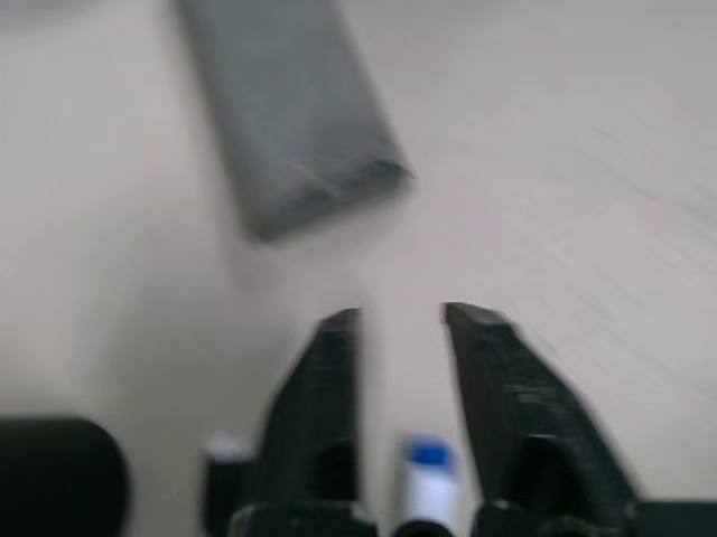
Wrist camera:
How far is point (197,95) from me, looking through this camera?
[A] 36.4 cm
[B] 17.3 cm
B
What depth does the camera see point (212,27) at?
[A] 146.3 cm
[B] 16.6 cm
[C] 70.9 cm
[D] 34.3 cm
B
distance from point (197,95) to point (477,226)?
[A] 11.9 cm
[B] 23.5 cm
A
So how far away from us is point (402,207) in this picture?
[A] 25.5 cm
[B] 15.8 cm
B
